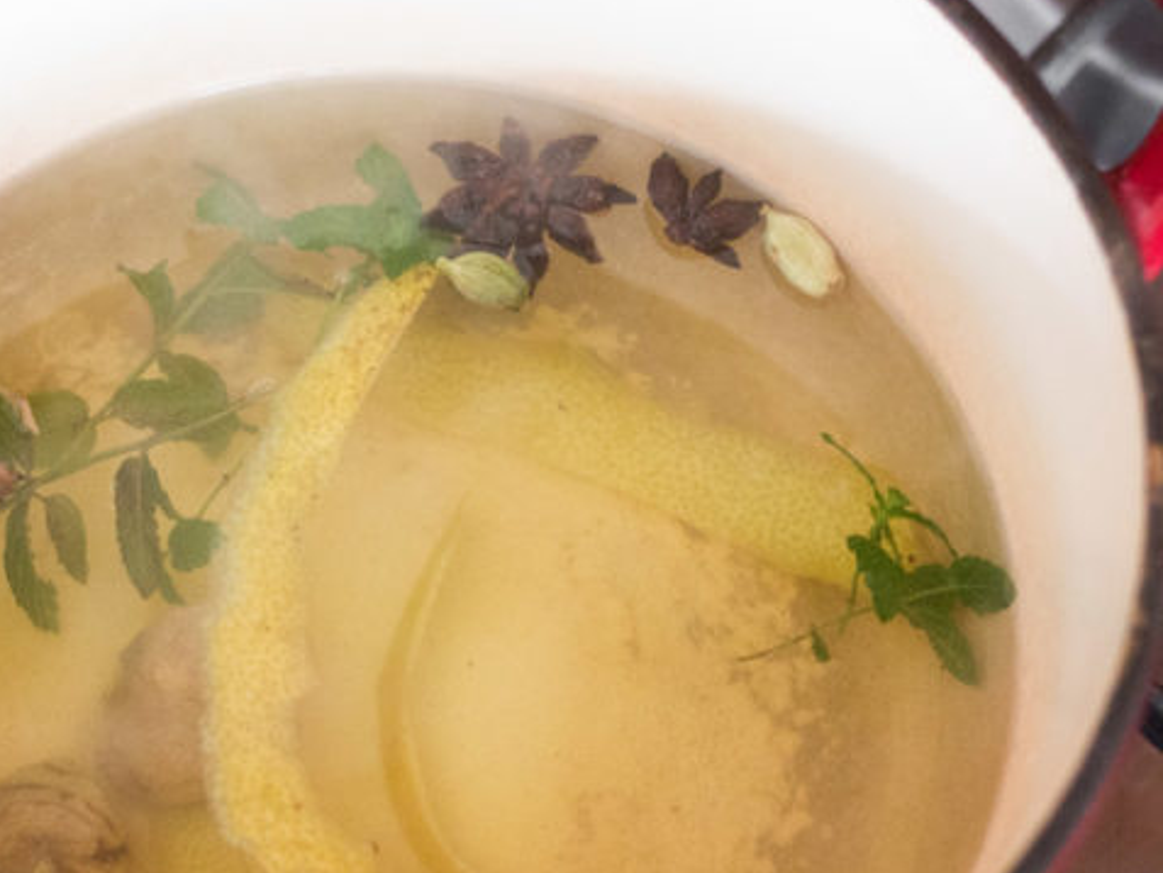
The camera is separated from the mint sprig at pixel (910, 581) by 40.5 centimetres.
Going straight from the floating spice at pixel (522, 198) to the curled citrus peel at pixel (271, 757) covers 11.2 centimetres.
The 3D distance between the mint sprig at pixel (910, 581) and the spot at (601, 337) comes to 6.9 centimetres.
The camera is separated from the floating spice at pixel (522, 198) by 44.1 centimetres.
